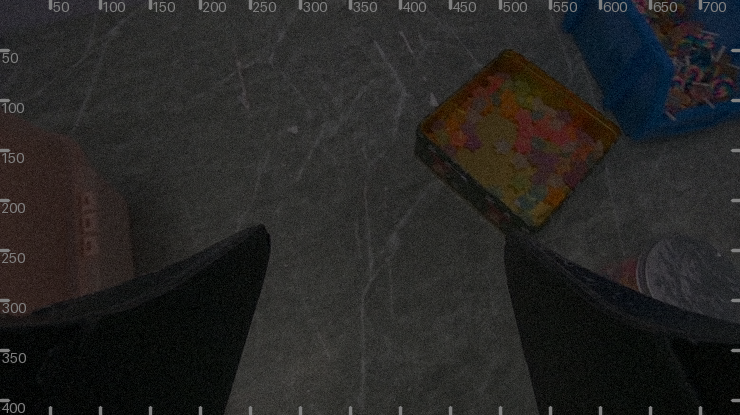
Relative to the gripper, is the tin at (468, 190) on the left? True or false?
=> False.
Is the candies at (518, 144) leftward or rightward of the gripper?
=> Right.
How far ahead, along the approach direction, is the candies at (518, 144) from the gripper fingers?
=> 27.4 cm.
